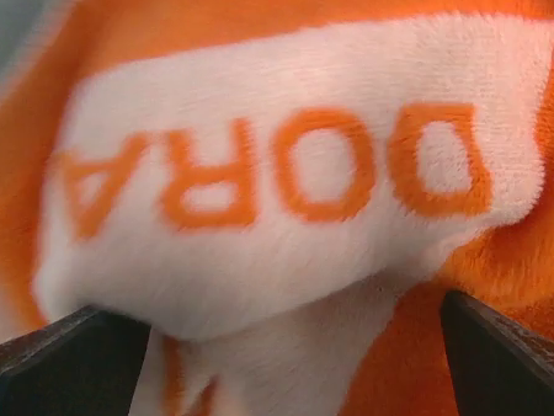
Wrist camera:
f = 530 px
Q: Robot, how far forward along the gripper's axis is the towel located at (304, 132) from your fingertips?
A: 0.010 m
